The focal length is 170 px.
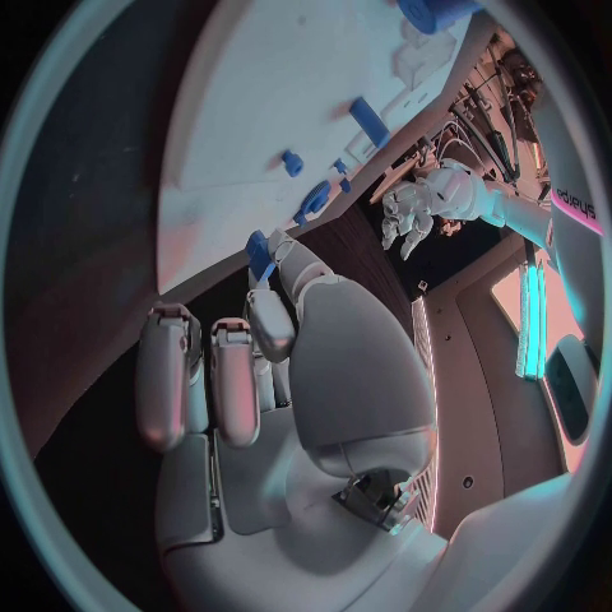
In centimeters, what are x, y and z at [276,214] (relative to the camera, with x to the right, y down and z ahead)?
(-3.3, -10.1, 22.2)

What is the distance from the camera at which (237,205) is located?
139 millimetres

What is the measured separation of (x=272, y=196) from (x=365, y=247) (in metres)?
2.06

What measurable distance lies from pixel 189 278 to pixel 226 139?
15.2 cm

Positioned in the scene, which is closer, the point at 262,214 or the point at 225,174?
the point at 225,174

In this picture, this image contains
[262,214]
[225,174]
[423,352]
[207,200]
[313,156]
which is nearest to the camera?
[225,174]

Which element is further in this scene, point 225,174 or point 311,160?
point 311,160

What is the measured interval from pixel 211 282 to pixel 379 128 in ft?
0.84

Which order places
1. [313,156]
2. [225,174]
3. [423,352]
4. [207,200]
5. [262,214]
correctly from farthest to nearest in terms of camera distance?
[423,352], [262,214], [313,156], [207,200], [225,174]

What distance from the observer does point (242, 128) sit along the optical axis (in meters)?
0.06

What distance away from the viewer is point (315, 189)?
23.8 centimetres

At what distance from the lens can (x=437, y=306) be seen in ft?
6.74

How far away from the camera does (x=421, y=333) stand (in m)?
2.04

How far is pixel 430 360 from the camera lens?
65.05 inches

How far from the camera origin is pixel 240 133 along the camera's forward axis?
6.5 cm

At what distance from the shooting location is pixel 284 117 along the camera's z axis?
0.07 meters

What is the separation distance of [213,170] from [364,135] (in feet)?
0.67

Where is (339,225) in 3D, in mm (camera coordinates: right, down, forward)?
(411, -679, 1690)

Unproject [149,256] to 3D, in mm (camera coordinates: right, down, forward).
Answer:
(-115, -30, 99)

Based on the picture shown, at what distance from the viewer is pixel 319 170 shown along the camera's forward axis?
0.20m

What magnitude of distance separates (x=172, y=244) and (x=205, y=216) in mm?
32

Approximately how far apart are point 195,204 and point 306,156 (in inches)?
3.86
